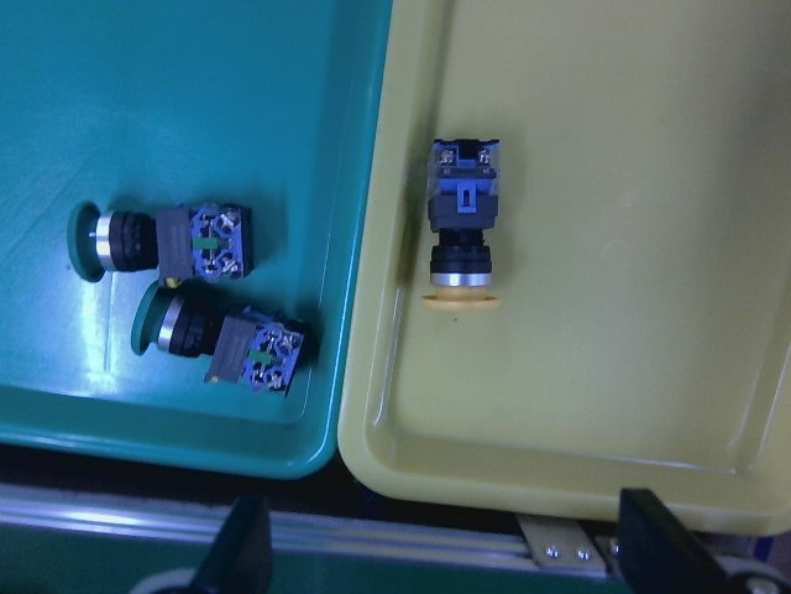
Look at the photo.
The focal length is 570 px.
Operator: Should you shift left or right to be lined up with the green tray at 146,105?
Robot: Left!
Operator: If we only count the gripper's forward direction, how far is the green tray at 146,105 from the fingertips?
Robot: Approx. 5.1 in.
